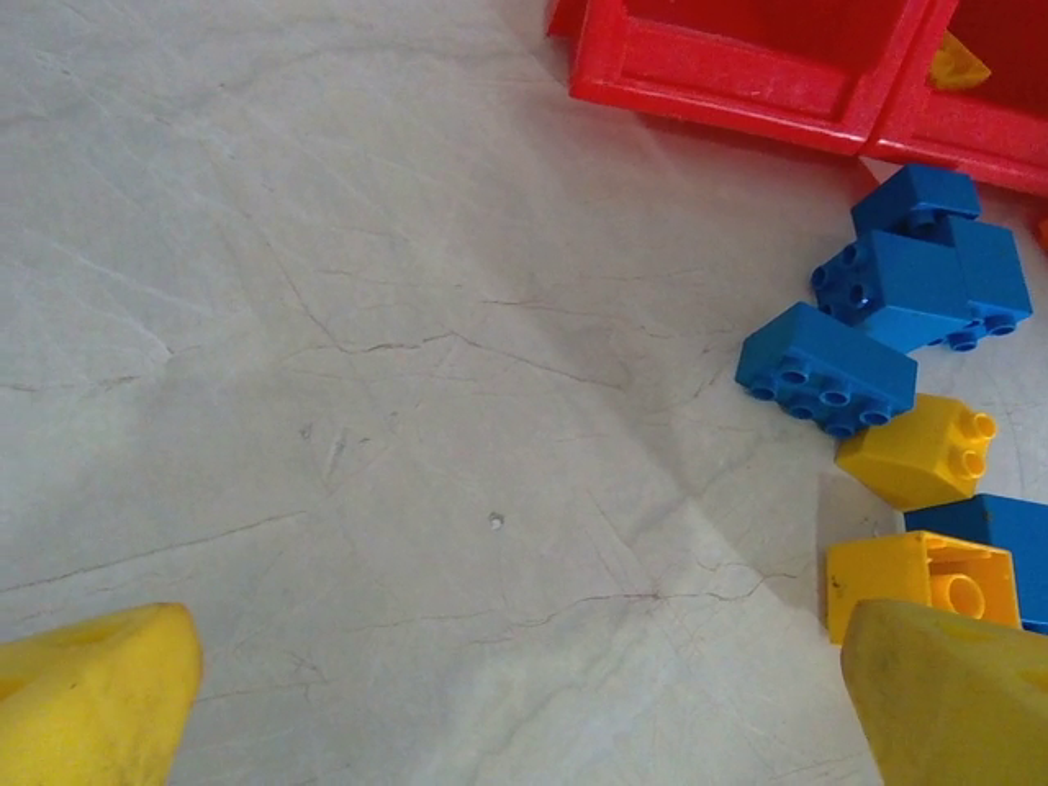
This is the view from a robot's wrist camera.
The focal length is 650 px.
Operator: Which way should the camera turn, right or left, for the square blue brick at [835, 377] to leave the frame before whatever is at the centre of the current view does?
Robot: left
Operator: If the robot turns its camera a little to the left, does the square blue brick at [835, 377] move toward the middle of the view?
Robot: no
